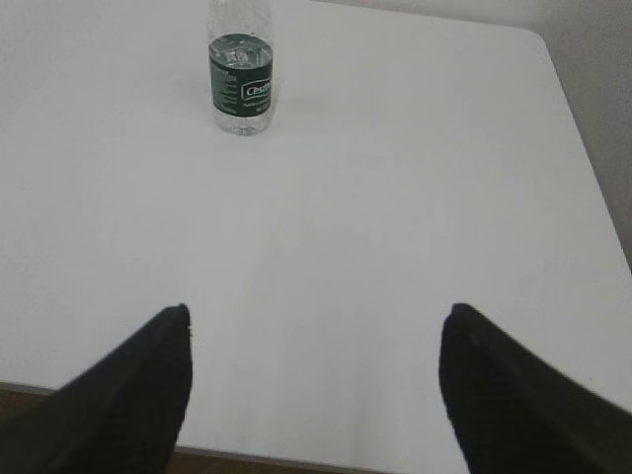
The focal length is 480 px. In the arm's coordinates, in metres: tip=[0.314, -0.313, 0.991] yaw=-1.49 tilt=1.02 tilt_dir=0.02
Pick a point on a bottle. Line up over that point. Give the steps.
Bottle: at (240, 24)
Going straight down, the gripper lands at: (272, 459)
Gap right in the image: about -0.043 m
Gap up in the image: about 0.326 m
Image right, in the arm's axes = (cos(yaw), sin(yaw)) = (cos(-1.49), sin(-1.49)) = (0.081, -0.997)
Image up, in the arm's axes = (-sin(yaw), cos(yaw)) = (0.997, 0.081)
Move = gap right * image right + gap up * image up = -0.043 * (0.081, -0.997) + 0.326 * (0.997, 0.081) = (0.322, 0.069) m
Target = tip + move = (0.314, -0.313) + (0.322, 0.069) = (0.636, -0.244) m
Distance to move = sqrt(0.322^2 + 0.069^2) = 0.329 m
Lined up before moving (within 0.02 m)? 0.329 >= 0.02, so no
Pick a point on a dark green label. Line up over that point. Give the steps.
Dark green label: at (242, 91)
Going straight down, the gripper lands at: (272, 459)
Gap right in the image: about -0.040 m
Gap up in the image: about 0.305 m
Image right, in the arm's axes = (cos(yaw), sin(yaw)) = (cos(-1.49), sin(-1.49)) = (0.081, -0.997)
Image up, in the arm's axes = (-sin(yaw), cos(yaw)) = (0.997, 0.081)
Move = gap right * image right + gap up * image up = -0.040 * (0.081, -0.997) + 0.305 * (0.997, 0.081) = (0.301, 0.065) m
Target = tip + move = (0.314, -0.313) + (0.301, 0.065) = (0.615, -0.248) m
Distance to move = sqrt(0.301^2 + 0.065^2) = 0.308 m
Lined up before moving (within 0.02 m)? 0.308 >= 0.02, so no
